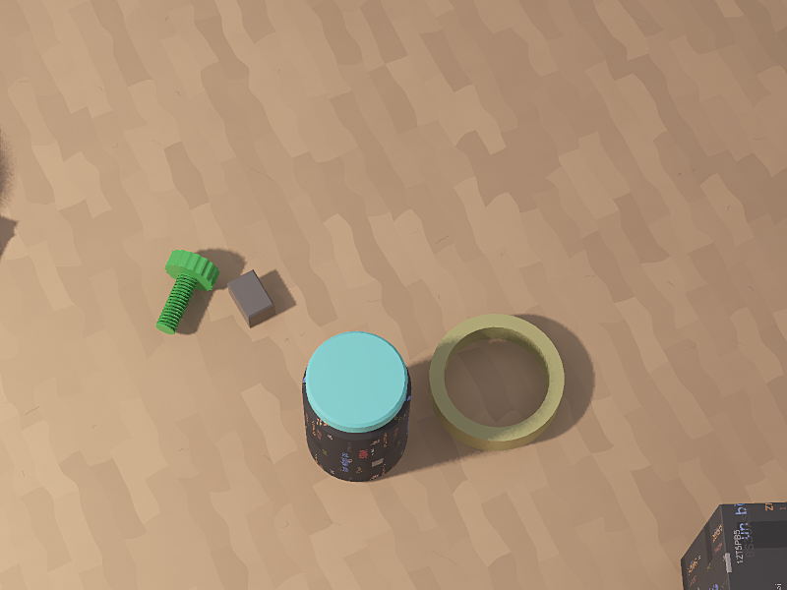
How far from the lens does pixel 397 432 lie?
1.207 m

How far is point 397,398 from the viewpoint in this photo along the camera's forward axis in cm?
117.1

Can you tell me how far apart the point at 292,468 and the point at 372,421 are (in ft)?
0.453

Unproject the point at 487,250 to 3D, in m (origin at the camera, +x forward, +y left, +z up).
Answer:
(1.349, -0.071, 0.034)

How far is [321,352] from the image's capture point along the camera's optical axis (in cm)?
118.2

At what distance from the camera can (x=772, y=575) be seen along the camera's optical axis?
1107mm

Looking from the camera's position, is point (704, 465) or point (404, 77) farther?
point (404, 77)

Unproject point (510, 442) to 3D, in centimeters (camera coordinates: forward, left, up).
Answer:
(127.5, -8.3, -10.5)

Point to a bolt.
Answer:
[187,280]

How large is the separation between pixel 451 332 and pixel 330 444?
0.144 m

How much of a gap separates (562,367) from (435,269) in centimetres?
12.6

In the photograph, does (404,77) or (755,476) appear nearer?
(755,476)

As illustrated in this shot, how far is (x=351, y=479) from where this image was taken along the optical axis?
4.161ft

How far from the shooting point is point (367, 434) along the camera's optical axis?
118.0 cm

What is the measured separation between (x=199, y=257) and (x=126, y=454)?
152mm

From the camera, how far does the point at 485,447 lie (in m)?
1.285

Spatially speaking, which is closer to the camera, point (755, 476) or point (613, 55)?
point (755, 476)

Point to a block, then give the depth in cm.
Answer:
[251, 298], 130.7 cm

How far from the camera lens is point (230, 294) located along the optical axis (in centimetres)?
132.6
